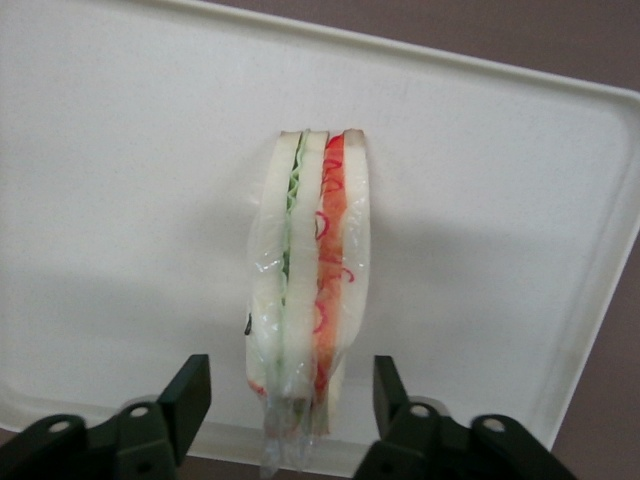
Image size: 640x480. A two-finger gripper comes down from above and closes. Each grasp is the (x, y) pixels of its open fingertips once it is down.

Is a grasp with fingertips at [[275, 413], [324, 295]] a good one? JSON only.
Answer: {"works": false, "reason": "finger_hits_object"}

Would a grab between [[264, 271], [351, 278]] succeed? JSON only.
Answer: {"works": false, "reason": "too_narrow"}

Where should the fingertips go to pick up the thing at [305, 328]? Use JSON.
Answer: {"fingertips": [[226, 269], [388, 280]]}

